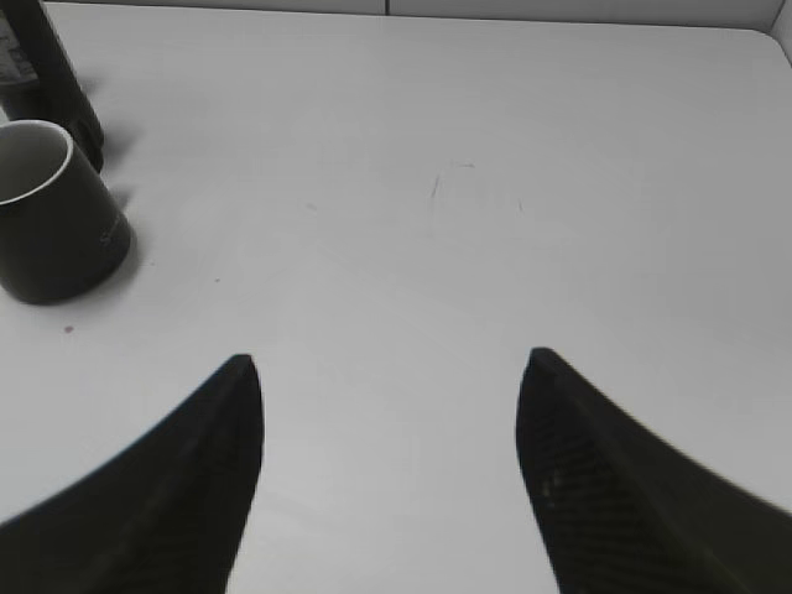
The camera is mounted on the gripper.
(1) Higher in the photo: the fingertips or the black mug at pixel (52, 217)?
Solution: The black mug at pixel (52, 217).
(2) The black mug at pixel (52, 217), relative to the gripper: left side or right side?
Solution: Left.
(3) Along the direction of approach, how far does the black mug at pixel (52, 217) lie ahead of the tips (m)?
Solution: 0.251 m.
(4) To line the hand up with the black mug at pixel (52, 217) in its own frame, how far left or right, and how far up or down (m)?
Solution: Left: 0.197 m, down: 0.046 m.
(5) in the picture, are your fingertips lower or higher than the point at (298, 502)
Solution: Higher.
